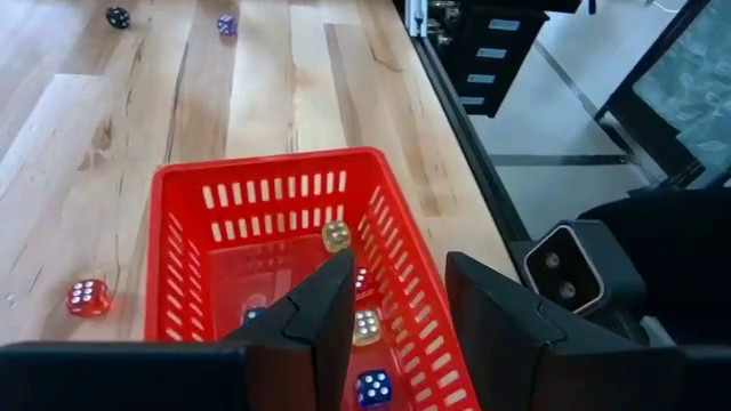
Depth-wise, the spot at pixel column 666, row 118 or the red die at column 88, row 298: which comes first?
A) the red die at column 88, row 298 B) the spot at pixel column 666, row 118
A
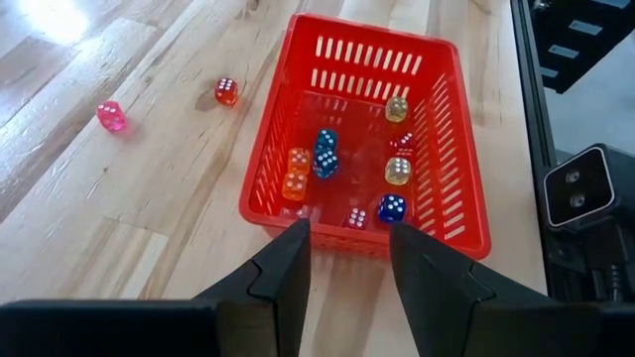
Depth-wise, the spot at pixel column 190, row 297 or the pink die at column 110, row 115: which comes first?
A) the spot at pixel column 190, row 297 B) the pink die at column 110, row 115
A
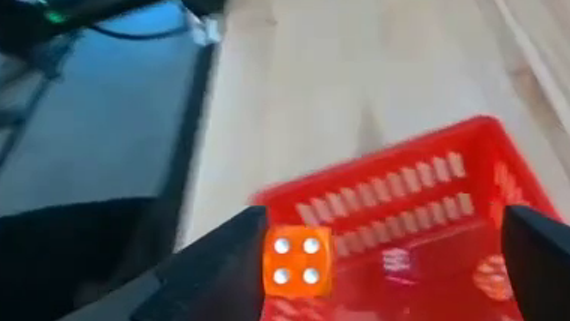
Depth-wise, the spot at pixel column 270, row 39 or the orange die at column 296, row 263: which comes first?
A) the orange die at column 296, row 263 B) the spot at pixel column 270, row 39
A
